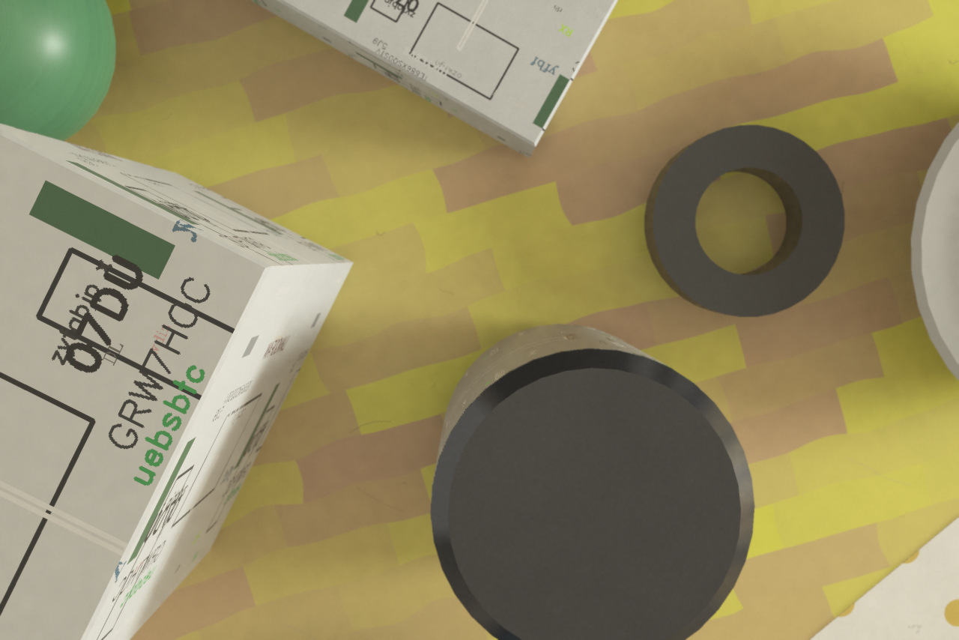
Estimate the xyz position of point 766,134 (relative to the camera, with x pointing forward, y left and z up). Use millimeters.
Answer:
(358, -85, 55)

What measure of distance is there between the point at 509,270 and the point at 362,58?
7.9cm

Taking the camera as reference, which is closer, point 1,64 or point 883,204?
point 1,64

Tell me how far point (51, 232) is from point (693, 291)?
198 millimetres

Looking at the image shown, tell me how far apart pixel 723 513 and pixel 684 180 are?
121mm

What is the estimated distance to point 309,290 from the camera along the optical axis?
11.86 inches

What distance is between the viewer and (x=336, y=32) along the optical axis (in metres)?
0.335

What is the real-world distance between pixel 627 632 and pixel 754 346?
0.442 feet

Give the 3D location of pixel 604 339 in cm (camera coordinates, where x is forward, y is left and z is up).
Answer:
(31.0, -3.2, -0.5)

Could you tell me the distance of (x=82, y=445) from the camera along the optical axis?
225 millimetres

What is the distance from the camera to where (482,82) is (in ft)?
1.101

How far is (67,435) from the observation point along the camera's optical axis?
225mm

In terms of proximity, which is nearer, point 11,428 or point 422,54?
point 11,428

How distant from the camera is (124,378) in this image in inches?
8.84

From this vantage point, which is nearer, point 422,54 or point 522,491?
point 522,491

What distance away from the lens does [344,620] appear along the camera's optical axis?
38.4 centimetres

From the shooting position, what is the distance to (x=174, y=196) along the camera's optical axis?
27.5 cm
